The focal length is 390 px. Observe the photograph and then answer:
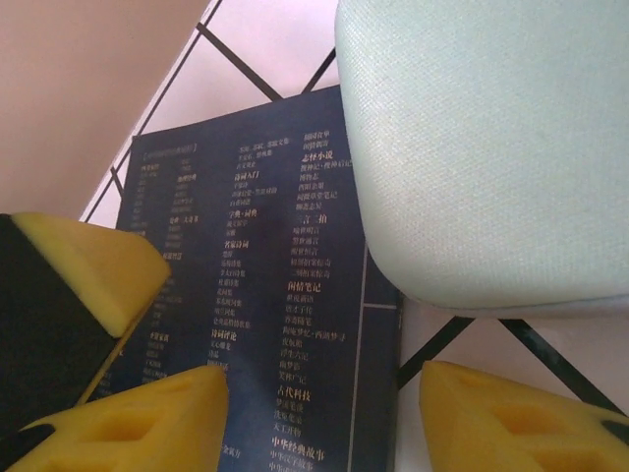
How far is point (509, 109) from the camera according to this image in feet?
0.210

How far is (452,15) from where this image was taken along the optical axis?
71 millimetres

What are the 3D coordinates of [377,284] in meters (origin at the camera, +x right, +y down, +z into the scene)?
(0.016, 0.011, 0.099)

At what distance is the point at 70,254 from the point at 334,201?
66 millimetres

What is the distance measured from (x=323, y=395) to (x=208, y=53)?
0.176m

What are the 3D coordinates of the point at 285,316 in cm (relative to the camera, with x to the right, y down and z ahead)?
(-0.8, 2.2, 11.3)

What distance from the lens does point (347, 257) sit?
10.5 cm

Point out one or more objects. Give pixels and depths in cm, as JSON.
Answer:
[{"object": "pencil case", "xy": [491, 147], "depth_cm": 6.4}]

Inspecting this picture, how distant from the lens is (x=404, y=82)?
0.072 metres

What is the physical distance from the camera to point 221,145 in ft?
0.473

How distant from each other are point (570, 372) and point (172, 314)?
121mm

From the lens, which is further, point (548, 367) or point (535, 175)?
point (548, 367)

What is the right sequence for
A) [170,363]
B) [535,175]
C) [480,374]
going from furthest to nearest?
[170,363], [480,374], [535,175]

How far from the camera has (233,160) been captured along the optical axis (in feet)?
0.454

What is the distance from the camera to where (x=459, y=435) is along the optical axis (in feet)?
0.226

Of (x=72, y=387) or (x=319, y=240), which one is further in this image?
(x=319, y=240)

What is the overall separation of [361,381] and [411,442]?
0.066ft

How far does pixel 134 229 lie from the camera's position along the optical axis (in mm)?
166
